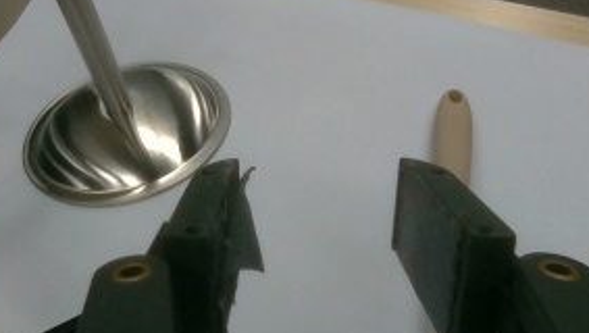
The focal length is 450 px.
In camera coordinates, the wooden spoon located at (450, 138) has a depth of 279 mm.
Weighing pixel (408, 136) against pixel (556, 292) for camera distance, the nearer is pixel (556, 292).
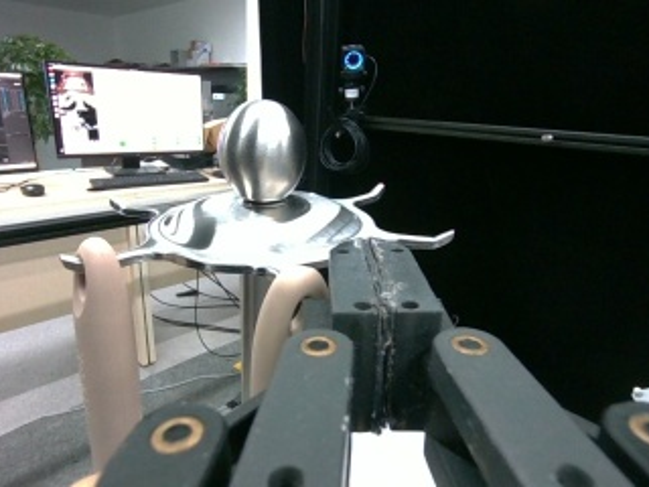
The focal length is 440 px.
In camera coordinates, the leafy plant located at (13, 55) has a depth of 3025 mm.
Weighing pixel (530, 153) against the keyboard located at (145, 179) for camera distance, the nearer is pixel (530, 153).
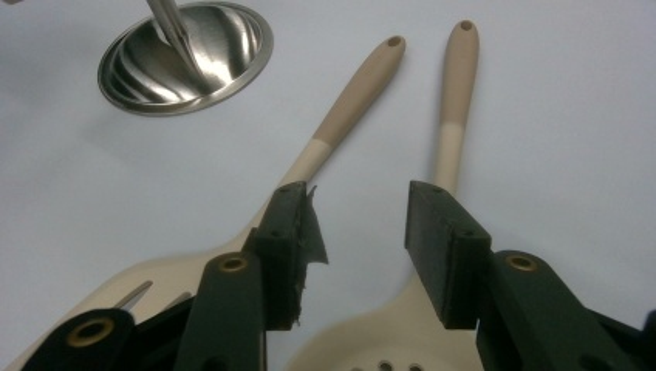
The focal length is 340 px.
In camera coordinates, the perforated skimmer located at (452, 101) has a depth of 210 mm.
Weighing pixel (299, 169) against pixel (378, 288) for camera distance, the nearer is pixel (378, 288).
